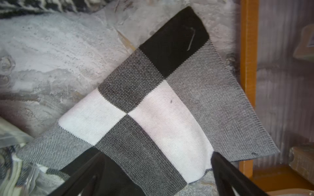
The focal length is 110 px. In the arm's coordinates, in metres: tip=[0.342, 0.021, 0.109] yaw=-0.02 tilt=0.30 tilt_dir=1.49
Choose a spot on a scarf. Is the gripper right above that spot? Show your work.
Scarf: pixel (152, 101)
Where the gripper would land: (156, 120)
Offset right in the picture ≈ -0.007 m
Offset up in the picture ≈ 0.030 m
Picture right, in the arm's axes = (cos(yaw), sin(yaw)) = (cos(-0.02), sin(-0.02)) = (1.000, -0.020)
Picture up, in the arm's axes = (-sin(yaw), cos(yaw)) = (0.020, 1.000)
Move = offset right · picture right + offset up · picture up = -0.007 · (1.000, -0.020) + 0.030 · (0.020, 1.000) = (-0.006, 0.030) m
Goal = tip + move = (0.342, 0.021) + (-0.006, 0.030) = (0.336, 0.051) m
Length of the move = √((-0.006)² + 0.030²) = 0.031 m
Lined up (within 0.02 m)? 0.031 ≥ 0.02, so no
